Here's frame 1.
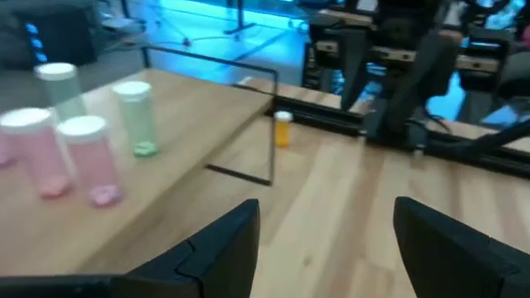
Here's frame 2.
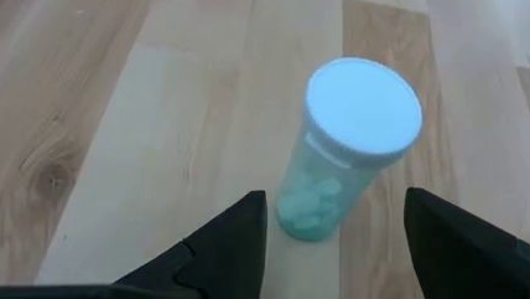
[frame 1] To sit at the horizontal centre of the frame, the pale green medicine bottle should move right.
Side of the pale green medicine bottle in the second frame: right.
